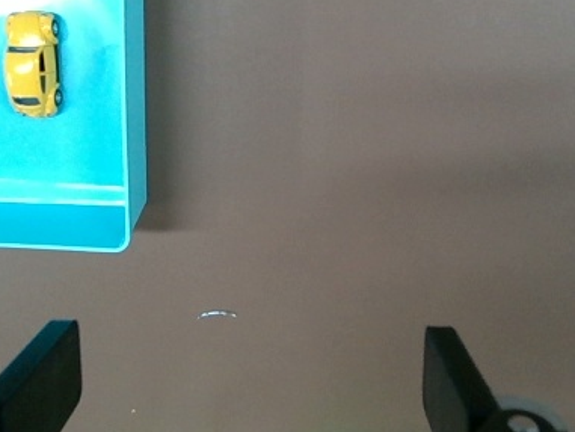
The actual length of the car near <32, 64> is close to 10 centimetres.
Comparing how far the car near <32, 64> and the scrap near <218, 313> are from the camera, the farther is the scrap.
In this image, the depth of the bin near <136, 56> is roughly 55 centimetres.
